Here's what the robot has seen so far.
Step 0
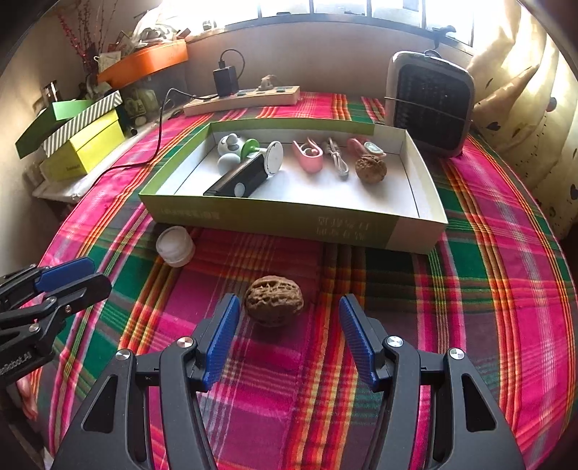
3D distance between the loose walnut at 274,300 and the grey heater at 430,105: 27cm
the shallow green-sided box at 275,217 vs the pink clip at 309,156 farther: the pink clip
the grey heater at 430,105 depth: 19cm
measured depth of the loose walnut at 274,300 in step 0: 11cm
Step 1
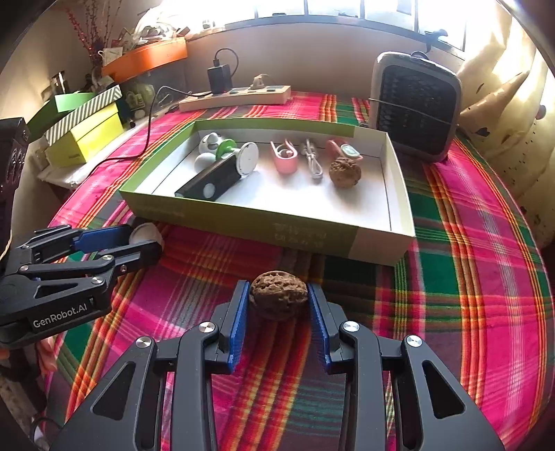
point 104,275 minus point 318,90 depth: -37cm
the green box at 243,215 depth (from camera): 13cm
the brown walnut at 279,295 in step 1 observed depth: 10cm
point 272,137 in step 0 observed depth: 24cm
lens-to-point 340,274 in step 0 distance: 14cm
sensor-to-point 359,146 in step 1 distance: 21cm
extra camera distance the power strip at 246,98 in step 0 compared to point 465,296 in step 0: 25cm
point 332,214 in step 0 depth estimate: 13cm
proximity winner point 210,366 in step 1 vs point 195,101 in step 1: point 210,366 in step 1
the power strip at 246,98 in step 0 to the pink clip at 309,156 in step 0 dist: 27cm
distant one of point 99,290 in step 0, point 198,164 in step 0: point 198,164 in step 0
